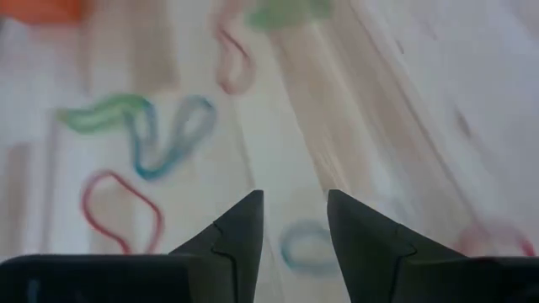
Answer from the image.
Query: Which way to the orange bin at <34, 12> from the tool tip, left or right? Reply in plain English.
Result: Relative to my fingers, the orange bin at <34, 12> is on my left.
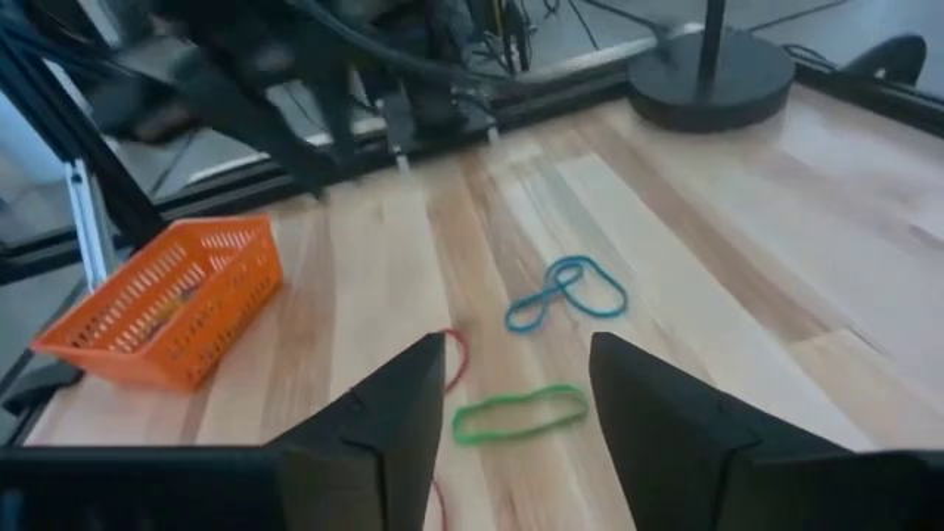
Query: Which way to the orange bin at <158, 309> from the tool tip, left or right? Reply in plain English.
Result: Relative to my fingers, the orange bin at <158, 309> is on my left.
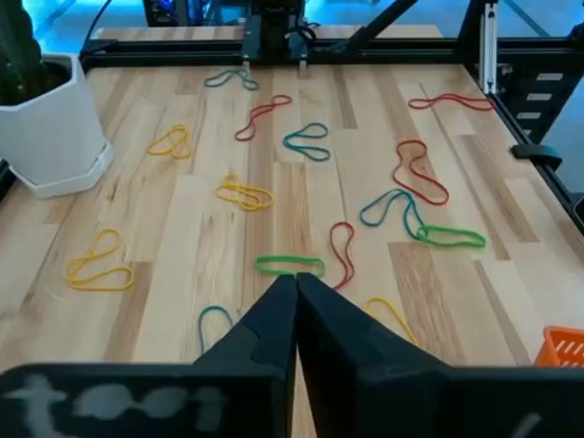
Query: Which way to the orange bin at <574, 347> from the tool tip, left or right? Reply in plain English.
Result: Relative to my fingers, the orange bin at <574, 347> is on my right.
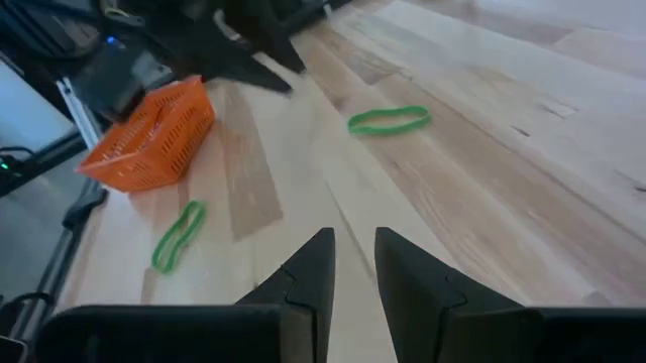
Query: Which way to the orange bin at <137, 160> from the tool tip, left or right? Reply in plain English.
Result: Relative to my fingers, the orange bin at <137, 160> is on my left.
